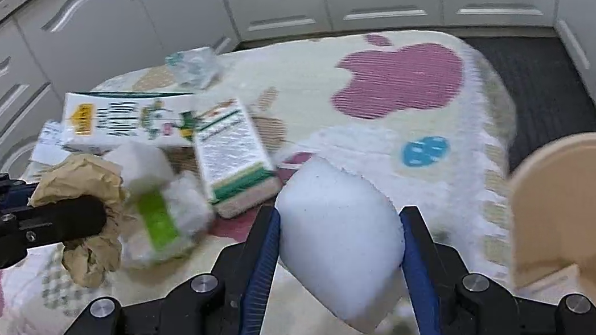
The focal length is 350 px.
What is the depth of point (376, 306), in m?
0.107
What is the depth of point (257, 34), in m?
1.549
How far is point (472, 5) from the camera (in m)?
1.217
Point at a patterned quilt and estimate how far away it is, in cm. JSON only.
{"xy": [412, 112], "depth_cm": 28.0}
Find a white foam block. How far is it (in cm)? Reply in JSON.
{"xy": [343, 241], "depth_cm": 11.0}
